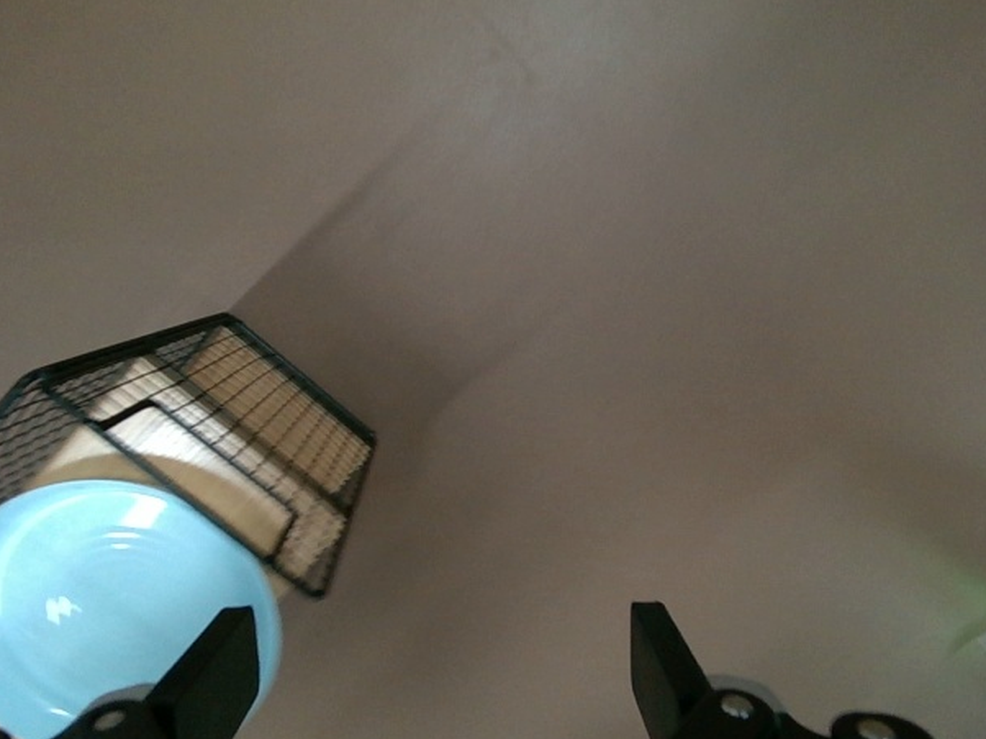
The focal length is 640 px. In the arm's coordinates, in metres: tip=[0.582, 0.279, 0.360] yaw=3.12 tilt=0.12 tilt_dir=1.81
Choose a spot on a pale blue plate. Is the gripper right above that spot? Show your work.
Pale blue plate: pixel (90, 580)
Going straight down, the gripper lands at: (453, 355)
Offset right in the image: about -0.170 m
Offset up in the image: about -0.059 m
Image right, in the arm's axes = (cos(yaw), sin(yaw)) = (cos(3.12), sin(3.12)) = (-1.000, 0.022)
Image up, in the arm's axes = (-sin(yaw), cos(yaw)) = (-0.022, -1.000)
Move = offset right * image right + offset up * image up = -0.170 * (-1.000, 0.022) + (-0.059) * (-0.022, -1.000) = (0.171, 0.055) m
New position = tip + move = (0.582, 0.279) + (0.171, 0.055) = (0.753, 0.334) m
Distance to move = sqrt(0.171^2 + 0.055^2) = 0.180 m
Lined up (within 0.02 m)? 0.180 >= 0.02, so no
